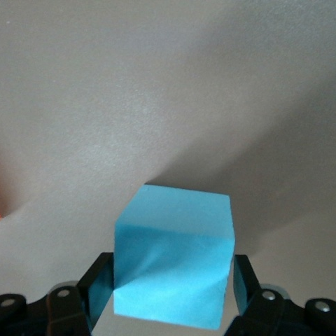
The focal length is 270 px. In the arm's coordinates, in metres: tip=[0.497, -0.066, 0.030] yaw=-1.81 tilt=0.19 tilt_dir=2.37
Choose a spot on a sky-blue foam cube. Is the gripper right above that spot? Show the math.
Sky-blue foam cube: at (175, 255)
Going straight down, the gripper lands at: (174, 273)
Error right in the picture ≈ 0.004 m
Error up in the picture ≈ 0.025 m
Picture right, in the arm's axes = (cos(yaw), sin(yaw)) = (cos(-1.81), sin(-1.81)) = (-0.237, -0.972)
Picture up, in the arm's axes = (-sin(yaw), cos(yaw)) = (0.972, -0.237)
Move = error right × picture right + error up × picture up = 0.004 × (-0.237, -0.972) + 0.025 × (0.972, -0.237) = (0.023, -0.010) m
Target = tip + move = (0.497, -0.066) + (0.023, -0.010) = (0.520, -0.076) m
Distance to move = √(0.023² + (-0.010)²) = 0.025 m
Lined up (within 0.02 m)? 0.025 ≥ 0.02, so no
